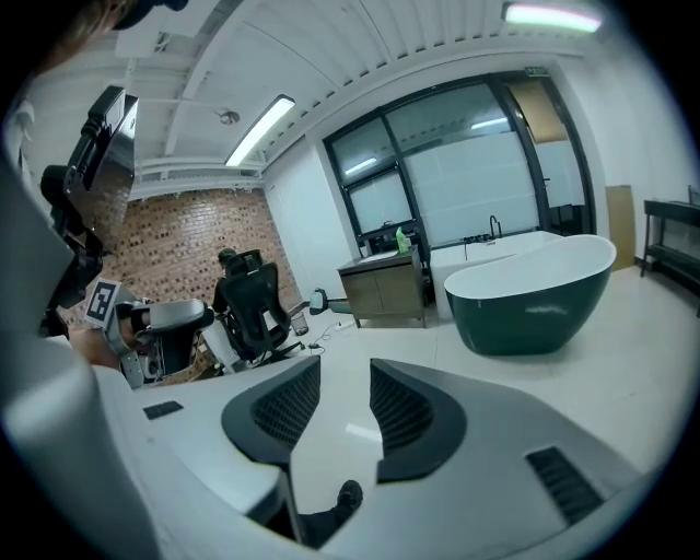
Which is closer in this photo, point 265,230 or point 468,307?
point 468,307

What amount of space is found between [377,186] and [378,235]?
69.5cm

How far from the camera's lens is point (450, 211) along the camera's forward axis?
71.23 inches

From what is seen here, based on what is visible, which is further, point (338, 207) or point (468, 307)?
point (338, 207)

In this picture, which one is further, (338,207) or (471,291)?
(338,207)

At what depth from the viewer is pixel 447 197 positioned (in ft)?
5.768

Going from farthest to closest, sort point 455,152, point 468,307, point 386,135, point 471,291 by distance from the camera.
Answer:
point 386,135 → point 455,152 → point 471,291 → point 468,307

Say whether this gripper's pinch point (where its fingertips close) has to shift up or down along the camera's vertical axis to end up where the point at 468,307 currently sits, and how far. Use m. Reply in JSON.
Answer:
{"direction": "down", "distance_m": 0.130}

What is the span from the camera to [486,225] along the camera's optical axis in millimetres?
1650

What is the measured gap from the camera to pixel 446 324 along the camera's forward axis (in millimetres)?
1421

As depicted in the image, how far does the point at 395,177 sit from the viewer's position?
1946mm

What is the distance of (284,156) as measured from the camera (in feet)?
7.219

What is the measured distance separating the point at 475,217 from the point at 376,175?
4.577ft

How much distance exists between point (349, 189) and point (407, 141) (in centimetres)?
104.4

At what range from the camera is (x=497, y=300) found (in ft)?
2.328

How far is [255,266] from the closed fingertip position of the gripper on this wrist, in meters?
1.271

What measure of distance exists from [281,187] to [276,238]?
902mm

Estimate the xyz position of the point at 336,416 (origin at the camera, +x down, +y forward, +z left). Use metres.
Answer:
(0.903, 0.894, 0.070)

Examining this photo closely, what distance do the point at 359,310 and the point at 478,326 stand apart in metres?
1.156

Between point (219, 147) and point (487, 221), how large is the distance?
11.893 feet

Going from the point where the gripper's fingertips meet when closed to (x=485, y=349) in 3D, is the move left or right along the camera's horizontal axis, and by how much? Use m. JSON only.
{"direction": "right", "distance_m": 0.986}

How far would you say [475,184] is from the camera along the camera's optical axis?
153.9 cm

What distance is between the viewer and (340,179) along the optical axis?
226.2 cm

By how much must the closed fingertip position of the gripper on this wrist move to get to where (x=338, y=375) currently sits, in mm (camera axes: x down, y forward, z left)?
(761, 1155, 65)

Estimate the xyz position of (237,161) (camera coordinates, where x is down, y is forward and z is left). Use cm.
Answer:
(-146.2, 157.3, 136.0)

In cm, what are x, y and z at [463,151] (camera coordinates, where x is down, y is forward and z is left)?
(-153.7, 145.0, -140.4)

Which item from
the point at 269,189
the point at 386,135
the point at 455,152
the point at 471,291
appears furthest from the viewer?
the point at 269,189
